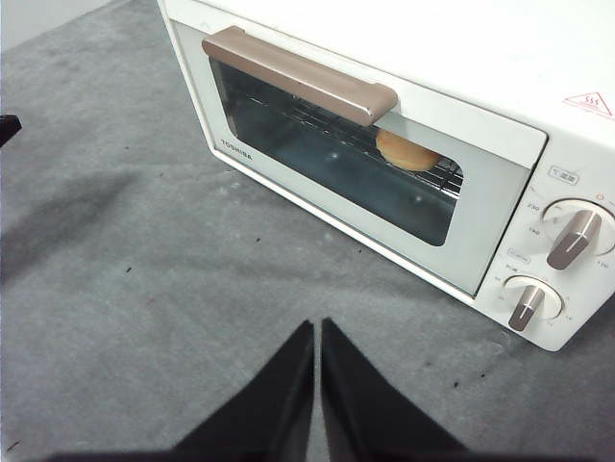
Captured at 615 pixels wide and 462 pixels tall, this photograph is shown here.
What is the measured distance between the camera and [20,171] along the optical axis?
0.49 metres

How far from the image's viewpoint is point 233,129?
1.366 feet

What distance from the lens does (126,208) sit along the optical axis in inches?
17.67

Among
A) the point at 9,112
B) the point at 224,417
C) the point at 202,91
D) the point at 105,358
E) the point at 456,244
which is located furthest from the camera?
the point at 9,112

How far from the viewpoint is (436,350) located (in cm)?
34.2

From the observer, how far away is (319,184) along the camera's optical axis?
377mm

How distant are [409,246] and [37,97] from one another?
53.5 centimetres

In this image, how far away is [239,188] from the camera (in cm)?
45.7

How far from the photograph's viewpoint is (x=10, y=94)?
23.01 inches

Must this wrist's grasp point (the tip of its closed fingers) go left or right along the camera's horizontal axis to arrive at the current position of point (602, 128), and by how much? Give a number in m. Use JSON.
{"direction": "right", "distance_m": 0.125}

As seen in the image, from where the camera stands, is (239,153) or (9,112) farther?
(9,112)

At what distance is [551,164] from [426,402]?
19.6cm

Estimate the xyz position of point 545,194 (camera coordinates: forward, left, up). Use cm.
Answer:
(22.2, -11.7, 1.8)

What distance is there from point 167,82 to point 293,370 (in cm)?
56.9

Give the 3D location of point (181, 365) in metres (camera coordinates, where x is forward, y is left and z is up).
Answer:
(0.346, 0.107, -0.108)

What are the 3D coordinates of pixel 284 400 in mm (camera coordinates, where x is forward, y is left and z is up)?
(80, 6, -31)

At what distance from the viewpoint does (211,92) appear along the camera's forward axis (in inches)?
15.32

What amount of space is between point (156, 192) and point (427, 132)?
0.32m

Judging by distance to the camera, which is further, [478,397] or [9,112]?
[9,112]

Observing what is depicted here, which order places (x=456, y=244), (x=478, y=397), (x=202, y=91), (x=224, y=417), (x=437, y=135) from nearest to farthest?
(x=224, y=417), (x=437, y=135), (x=456, y=244), (x=478, y=397), (x=202, y=91)

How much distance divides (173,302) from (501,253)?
26.8cm

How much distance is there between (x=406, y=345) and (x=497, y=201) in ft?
0.49

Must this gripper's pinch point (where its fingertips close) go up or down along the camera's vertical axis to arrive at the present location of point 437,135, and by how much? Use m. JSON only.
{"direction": "up", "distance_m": 0.082}

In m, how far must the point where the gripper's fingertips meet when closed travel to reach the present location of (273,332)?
0.24

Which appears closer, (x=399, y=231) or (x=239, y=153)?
(x=399, y=231)

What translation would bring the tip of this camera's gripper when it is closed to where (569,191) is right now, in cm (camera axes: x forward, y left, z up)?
(8.8, -12.2, 4.8)

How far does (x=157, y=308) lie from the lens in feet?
1.24
